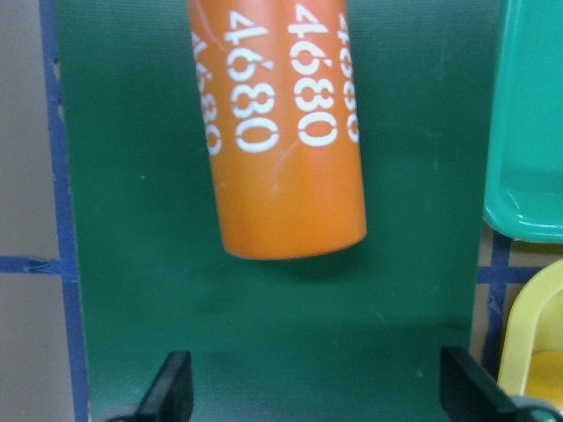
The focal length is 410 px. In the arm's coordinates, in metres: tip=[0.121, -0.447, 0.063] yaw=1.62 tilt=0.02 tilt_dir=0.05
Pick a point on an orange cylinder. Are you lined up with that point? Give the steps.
Orange cylinder: at (274, 59)
Going straight down, the gripper lands at: (313, 358)
Error right in the picture ~ -0.011 m
Error up in the picture ~ 0.103 m
Picture right, in the arm's axes = (cos(yaw), sin(yaw)) = (cos(1.62), sin(1.62)) = (-0.049, 0.999)
Picture up, in the arm's axes = (-sin(yaw), cos(yaw)) = (-0.999, -0.049)
Move = error right * picture right + error up * picture up = -0.011 * (-0.049, 0.999) + 0.103 * (-0.999, -0.049) = (-0.102, -0.016) m
Goal = tip + move = (0.121, -0.447) + (-0.102, -0.016) = (0.019, -0.463) m
Length of the move = sqrt((-0.102)**2 + (-0.016)**2) = 0.103 m
Lined up (within 0.02 m)? 0.103 >= 0.02, so no
